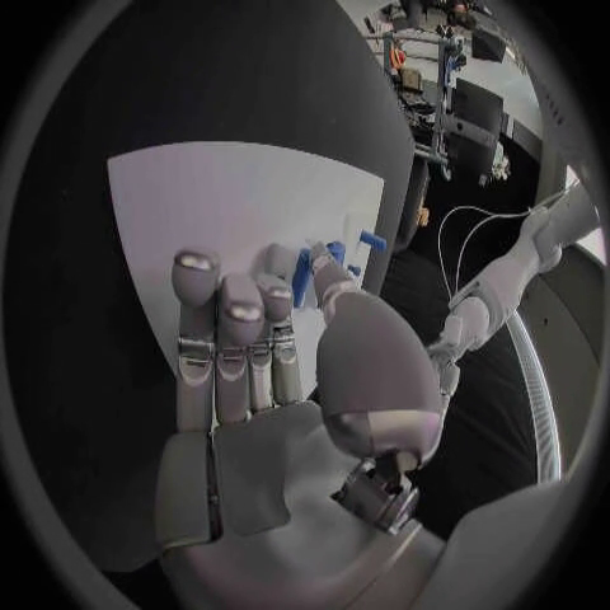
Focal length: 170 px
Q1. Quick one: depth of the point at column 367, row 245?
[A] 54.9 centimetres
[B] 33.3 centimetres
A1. [B]

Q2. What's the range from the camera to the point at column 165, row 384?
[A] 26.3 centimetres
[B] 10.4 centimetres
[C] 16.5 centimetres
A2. [B]

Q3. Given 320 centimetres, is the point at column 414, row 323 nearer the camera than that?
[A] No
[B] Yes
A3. [B]

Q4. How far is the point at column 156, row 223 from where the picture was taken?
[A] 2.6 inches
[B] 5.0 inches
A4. [A]

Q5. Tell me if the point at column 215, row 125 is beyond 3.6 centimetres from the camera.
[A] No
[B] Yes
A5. [B]

